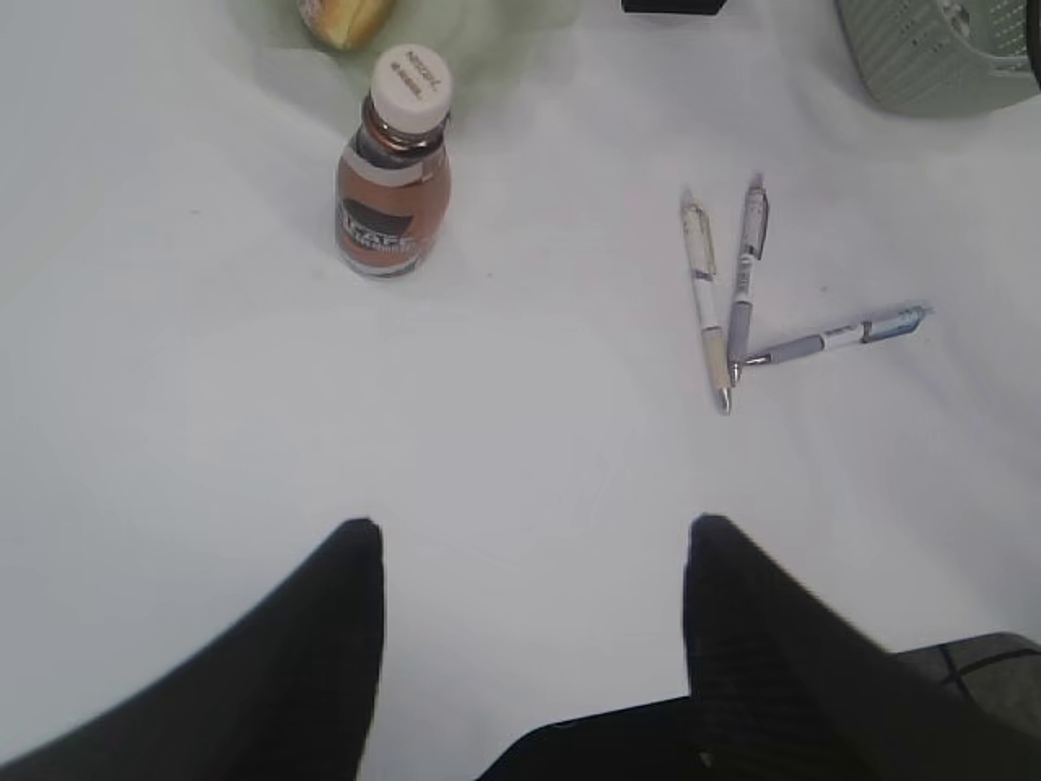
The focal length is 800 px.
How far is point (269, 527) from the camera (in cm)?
42.5
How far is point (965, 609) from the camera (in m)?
0.51
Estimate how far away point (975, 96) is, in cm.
54.7
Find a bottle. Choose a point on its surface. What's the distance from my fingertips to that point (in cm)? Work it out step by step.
Where the fingertips would meet: at (536, 575), depth: about 12.0 cm
Bottle: at (392, 178), depth: about 36.4 cm
Forward = object depth - fingertip depth = 36.4 - 12.0 = 24.4 cm
Right of the fingertips: about -6.1 cm
Down from the fingertips: about -11.7 cm
Straight-line distance = sqrt(forward^2 + right^2 + down^2) = sqrt(24.4^2 + (-6.1)^2 + (-11.7)^2) = 27.7 cm
